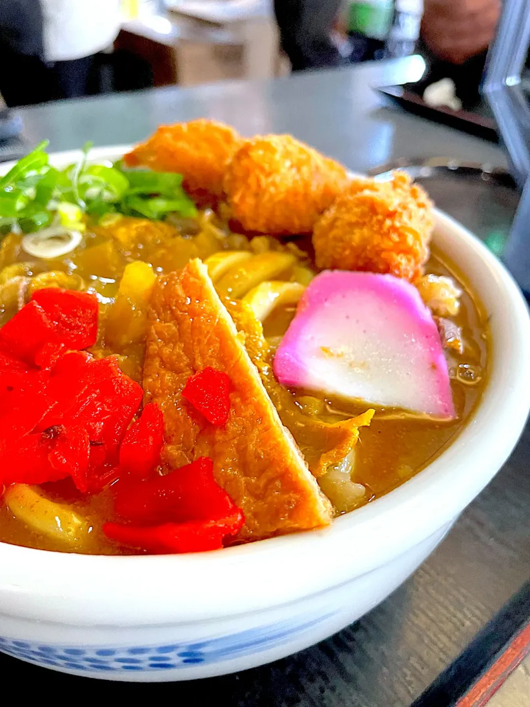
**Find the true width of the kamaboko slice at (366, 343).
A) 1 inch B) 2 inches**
B

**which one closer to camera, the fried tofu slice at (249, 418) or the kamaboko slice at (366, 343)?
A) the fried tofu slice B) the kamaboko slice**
A

